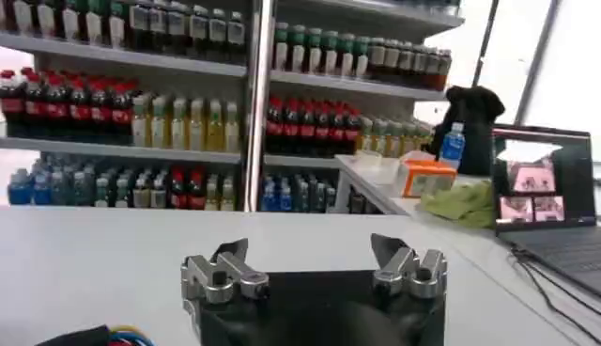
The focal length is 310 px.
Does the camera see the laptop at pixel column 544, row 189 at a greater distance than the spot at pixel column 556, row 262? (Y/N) Y
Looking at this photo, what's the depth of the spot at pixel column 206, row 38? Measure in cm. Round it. 123 centimetres
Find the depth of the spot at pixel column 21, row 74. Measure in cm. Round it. 122 centimetres
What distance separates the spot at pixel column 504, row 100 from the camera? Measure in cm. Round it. 224 centimetres
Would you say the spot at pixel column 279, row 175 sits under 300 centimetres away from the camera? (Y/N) Y
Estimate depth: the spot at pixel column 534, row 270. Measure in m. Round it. 0.54 metres
